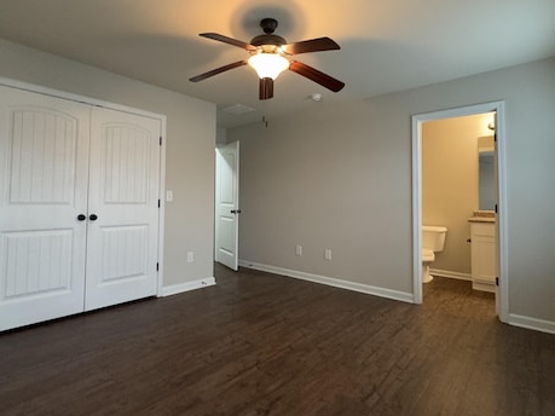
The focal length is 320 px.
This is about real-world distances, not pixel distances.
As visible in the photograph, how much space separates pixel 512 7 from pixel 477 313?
2677 millimetres

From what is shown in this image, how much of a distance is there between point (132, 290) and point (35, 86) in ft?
7.10

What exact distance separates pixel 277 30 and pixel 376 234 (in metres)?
2.55

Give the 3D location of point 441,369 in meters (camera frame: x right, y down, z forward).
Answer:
(1.08, 1.05, 2.24)

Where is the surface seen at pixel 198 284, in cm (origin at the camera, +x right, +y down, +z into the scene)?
(-100, 95, 406)

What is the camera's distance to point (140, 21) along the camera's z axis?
86.2 inches

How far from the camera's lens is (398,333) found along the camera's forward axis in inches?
111

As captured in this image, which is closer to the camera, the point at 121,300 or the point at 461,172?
the point at 121,300

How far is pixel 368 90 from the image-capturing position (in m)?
3.64

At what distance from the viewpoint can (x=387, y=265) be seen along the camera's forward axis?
12.5 ft

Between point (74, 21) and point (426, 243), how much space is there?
473cm

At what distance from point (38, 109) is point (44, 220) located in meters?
0.98

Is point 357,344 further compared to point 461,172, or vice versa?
point 461,172

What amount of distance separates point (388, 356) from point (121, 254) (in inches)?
105

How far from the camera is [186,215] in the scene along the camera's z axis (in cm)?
392

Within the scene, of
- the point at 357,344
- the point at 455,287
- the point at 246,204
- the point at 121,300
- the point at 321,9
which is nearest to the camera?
the point at 321,9

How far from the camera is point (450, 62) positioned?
2.90m

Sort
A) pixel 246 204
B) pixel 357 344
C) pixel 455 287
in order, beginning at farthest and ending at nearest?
pixel 246 204, pixel 455 287, pixel 357 344

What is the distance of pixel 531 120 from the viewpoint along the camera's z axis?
9.59ft

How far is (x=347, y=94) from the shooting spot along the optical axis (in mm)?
3828

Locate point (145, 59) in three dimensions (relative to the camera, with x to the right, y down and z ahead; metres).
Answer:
(-1.22, -1.37, 2.83)

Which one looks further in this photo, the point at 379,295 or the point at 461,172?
the point at 461,172

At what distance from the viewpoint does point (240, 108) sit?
14.2 feet
